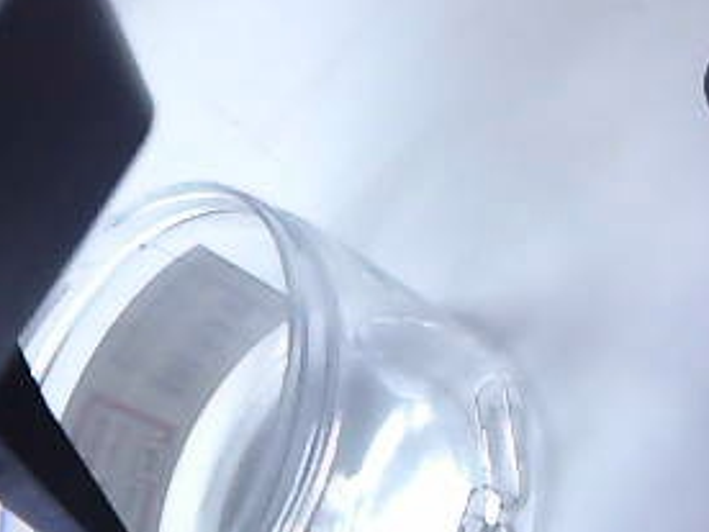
### Give the depth of the surface at (x=75, y=204) relative to the camera. (in m)
0.105 m

### Compute the depth of the surface at (x=687, y=114) in camera coordinates. (in m)
0.241 m

### Out of the surface at (x=168, y=96) and the surface at (x=50, y=83), which one is the farther away?
The surface at (x=168, y=96)

### how far is the surface at (x=687, y=114) from the surface at (x=168, y=96) in real life
(in m)
0.193 m

### What's the additional depth of the surface at (x=281, y=68) compared with the surface at (x=489, y=24)? (in m)
0.053 m

### Estimate depth: the surface at (x=702, y=358). (in m)
0.215 m

